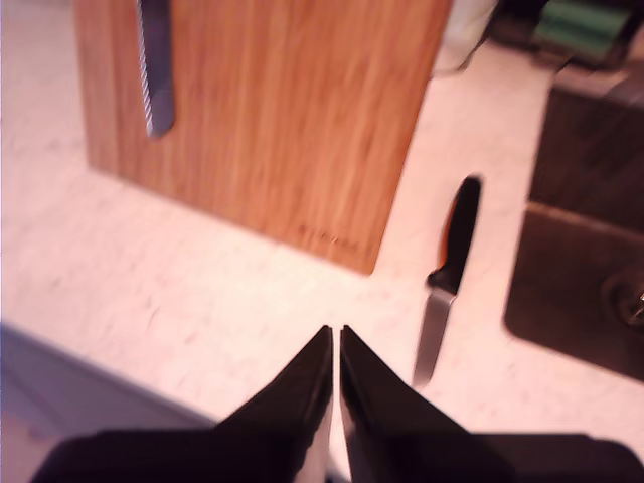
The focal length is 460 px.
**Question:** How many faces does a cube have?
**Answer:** Six faces.

**Question:** Range to the spot at (x=506, y=248)?
**Answer:** 38.0 centimetres

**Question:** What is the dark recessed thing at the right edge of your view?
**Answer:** It's a sink.

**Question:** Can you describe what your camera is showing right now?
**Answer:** I see a pale speckled countertop with a wooden cutting board, a knife with a dark handle, another metal blade-like utensil on the board, and part of a dark sink, with my black gripper at the bottom.

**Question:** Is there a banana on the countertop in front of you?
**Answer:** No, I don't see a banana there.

